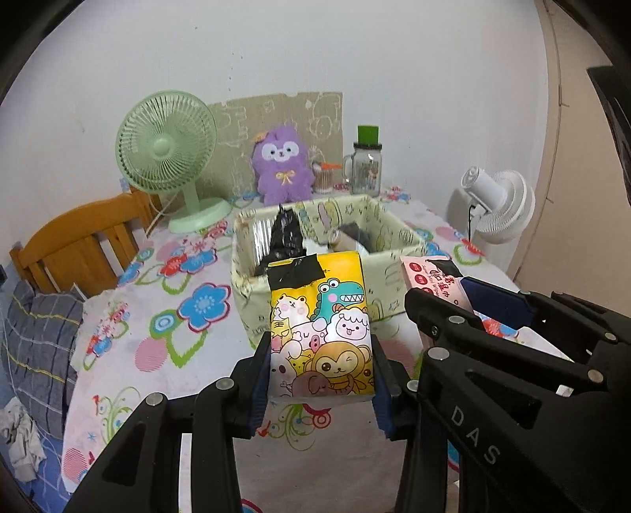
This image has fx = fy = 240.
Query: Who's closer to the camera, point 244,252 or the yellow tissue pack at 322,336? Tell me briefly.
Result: Looks like the yellow tissue pack at 322,336.
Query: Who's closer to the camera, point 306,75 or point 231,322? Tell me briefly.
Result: Looks like point 231,322.
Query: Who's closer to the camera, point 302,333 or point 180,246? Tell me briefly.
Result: Looks like point 302,333.
